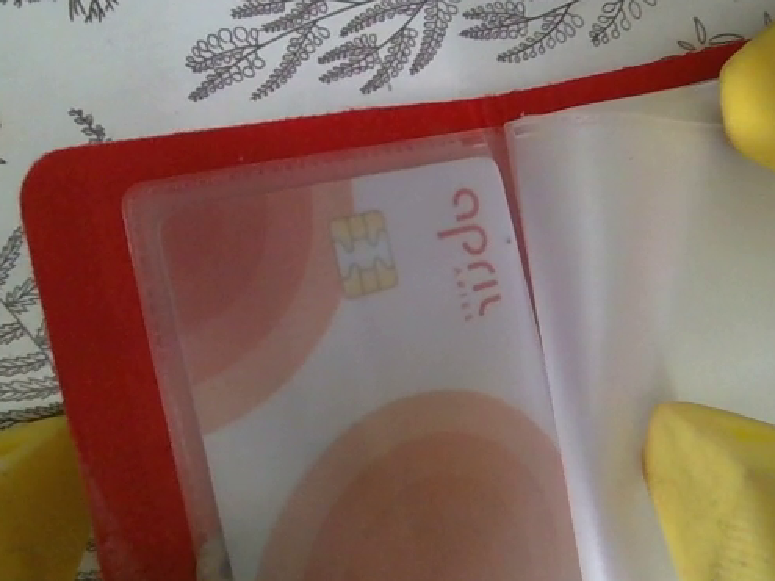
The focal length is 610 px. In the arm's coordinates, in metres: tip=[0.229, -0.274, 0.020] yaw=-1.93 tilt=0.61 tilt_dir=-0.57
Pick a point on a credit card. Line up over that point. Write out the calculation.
Credit card: at (370, 359)
Going straight down, the gripper lands at: (370, 440)
Error right in the picture ≈ 0.001 m
Error up in the picture ≈ 0.012 m
Picture right, in the arm's axes = (cos(yaw), sin(yaw)) = (cos(-1.93), sin(-1.93)) = (-0.352, -0.936)
Picture up, in the arm's axes = (-sin(yaw), cos(yaw)) = (0.936, -0.352)
Move = error right × picture right + error up × picture up = 0.001 × (-0.352, -0.936) + 0.012 × (0.936, -0.352) = (0.011, -0.005) m
Goal = tip + move = (0.229, -0.274) + (0.011, -0.005) = (0.240, -0.279) m
Length of the move = √(0.011² + (-0.005)²) = 0.012 m
Lined up to begin with (within 0.02 m)? 0.012 < 0.02, so yes
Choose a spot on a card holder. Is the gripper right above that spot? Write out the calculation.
Card holder: at (90, 312)
Going straight down, the gripper lands at: (370, 440)
Error right in the picture ≈ -0.040 m
Error up in the picture ≈ 0.020 m
Picture right, in the arm's axes = (cos(yaw), sin(yaw)) = (cos(-1.93), sin(-1.93)) = (-0.352, -0.936)
Picture up, in the arm's axes = (-sin(yaw), cos(yaw)) = (0.936, -0.352)
Move = error right × picture right + error up × picture up = -0.040 × (-0.352, -0.936) + 0.020 × (0.936, -0.352) = (0.033, 0.030) m
Goal = tip + move = (0.229, -0.274) + (0.033, 0.030) = (0.262, -0.244) m
Length of the move = √(0.033² + 0.030²) = 0.045 m
Lined up (within 0.02 m)? 0.045 ≥ 0.02, so no
